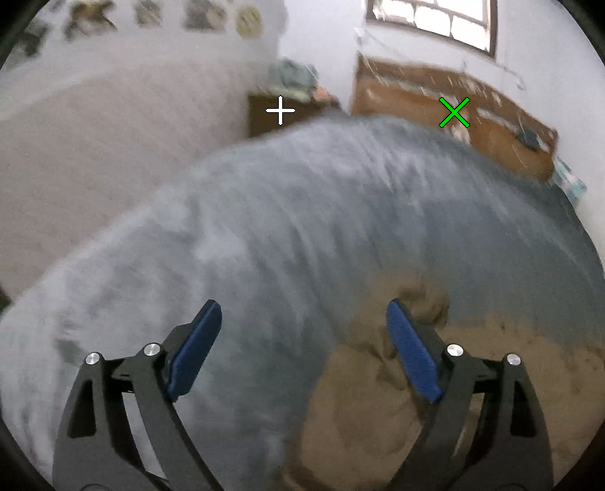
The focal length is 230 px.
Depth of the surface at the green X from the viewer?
about 111.9 centimeters
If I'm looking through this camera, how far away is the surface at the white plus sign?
about 145.3 centimeters
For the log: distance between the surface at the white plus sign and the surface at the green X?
about 118.6 centimeters
